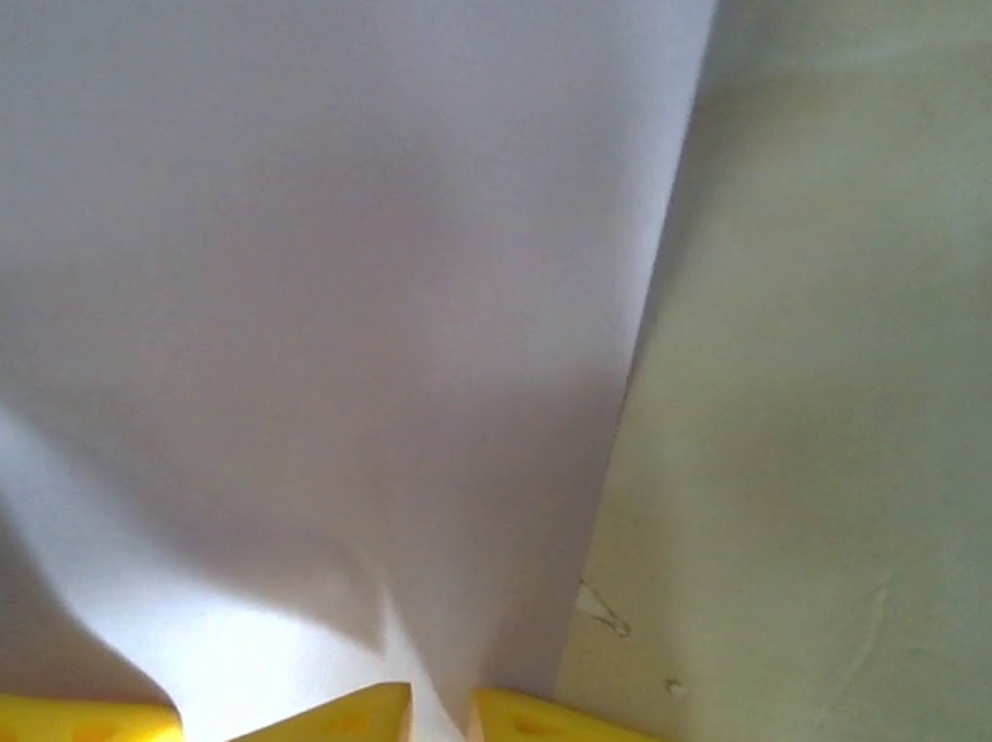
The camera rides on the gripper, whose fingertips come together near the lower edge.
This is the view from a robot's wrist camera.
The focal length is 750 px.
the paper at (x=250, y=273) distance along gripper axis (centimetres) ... 2.4
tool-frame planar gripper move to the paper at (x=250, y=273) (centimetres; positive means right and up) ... [-2.4, 5.1]
